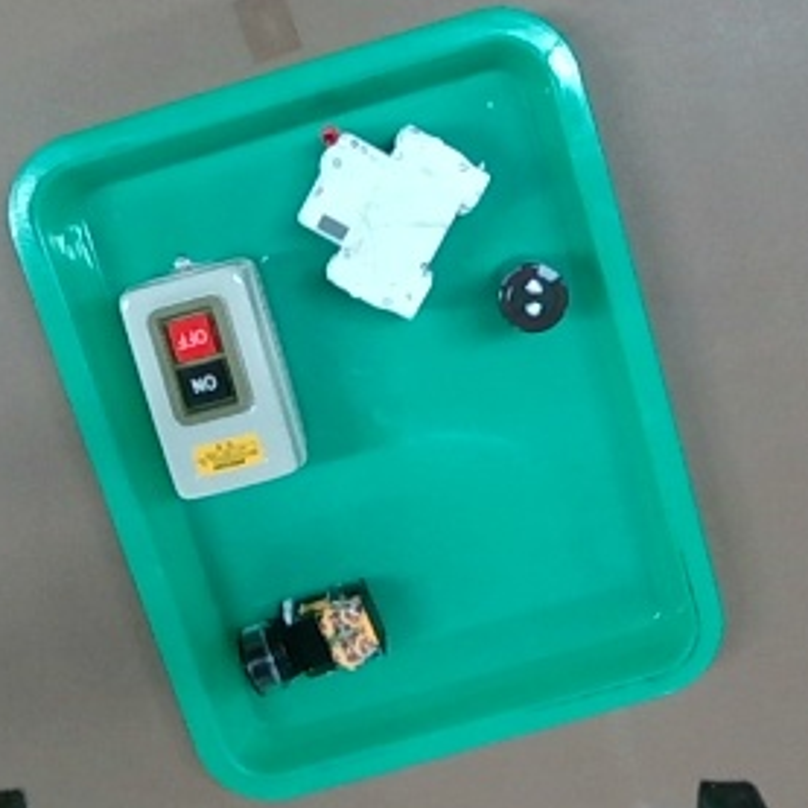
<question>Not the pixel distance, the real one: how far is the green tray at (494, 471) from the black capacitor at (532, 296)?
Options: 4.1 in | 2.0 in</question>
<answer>4.1 in</answer>
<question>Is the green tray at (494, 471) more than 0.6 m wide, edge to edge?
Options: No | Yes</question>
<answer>No</answer>
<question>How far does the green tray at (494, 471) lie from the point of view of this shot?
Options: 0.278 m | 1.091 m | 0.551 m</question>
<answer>0.551 m</answer>
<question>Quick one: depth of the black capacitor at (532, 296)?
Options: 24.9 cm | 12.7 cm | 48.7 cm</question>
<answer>48.7 cm</answer>
